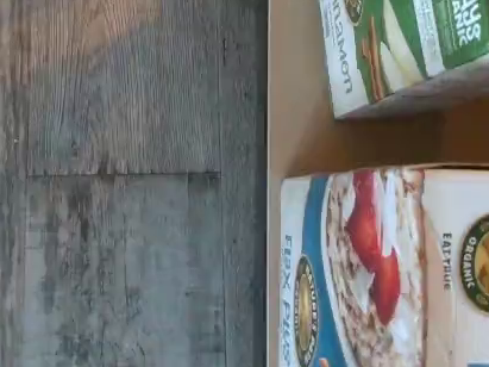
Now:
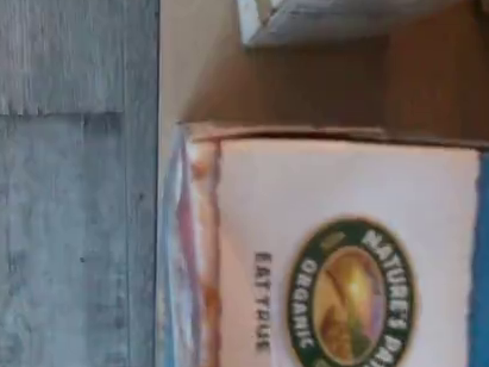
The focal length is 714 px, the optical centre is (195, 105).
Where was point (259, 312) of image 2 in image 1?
[445, 267]
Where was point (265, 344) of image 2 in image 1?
[448, 285]
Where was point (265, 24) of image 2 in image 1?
[375, 102]
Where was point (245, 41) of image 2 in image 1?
[338, 115]
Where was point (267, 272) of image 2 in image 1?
[449, 244]
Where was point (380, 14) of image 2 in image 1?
[459, 98]
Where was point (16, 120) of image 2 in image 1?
[132, 178]
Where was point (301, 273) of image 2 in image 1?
[468, 245]
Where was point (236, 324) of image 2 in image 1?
[433, 273]
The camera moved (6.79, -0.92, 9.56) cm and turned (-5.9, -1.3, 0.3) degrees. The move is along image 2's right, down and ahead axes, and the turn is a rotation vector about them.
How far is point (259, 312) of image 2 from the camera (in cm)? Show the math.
Match in image 1: (445, 267)
Lens distortion: small
Without the rotation = (445, 267) rotated by (5.9, 1.3, -0.3) degrees = (459, 191)
Parallax in x = 459 - 259 = 200 px
Pixels from centre = 459 - 195 = 264 px
Depth = (focal length × move right - pixels from centre × move ahead) / parallax = (714 × 6.79 - 264 × 9.56) / 200 = (4848.06 - 2523.84) / 200 = 2324.22 / 200 = 11.6 cm
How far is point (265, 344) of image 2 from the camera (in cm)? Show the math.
Match in image 1: (448, 285)
Lens distortion: small
Without the rotation = (448, 285) rotated by (5.9, 1.3, -0.3) degrees = (462, 208)
Parallax in x = 462 - 265 = 197 px
Pixels from centre = 462 - 195 = 267 px
Depth = (focal length × move right - pixels from centre × move ahead) / parallax = (714 × 6.79 - 267 × 9.56) / 197 = (4848.06 - 2552.52) / 197 = 2295.54 / 197 = 11.7 cm
